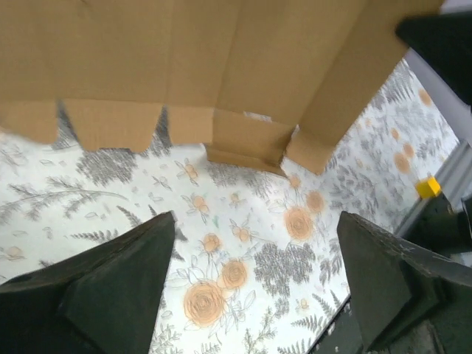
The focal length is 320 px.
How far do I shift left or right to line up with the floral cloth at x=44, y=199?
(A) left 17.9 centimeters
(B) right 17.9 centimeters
A
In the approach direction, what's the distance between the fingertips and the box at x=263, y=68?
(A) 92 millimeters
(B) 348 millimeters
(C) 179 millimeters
C
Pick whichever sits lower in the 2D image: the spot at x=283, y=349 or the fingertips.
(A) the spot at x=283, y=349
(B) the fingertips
A
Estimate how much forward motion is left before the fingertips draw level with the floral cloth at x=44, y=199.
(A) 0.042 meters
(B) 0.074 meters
B
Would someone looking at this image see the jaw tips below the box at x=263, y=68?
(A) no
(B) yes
B
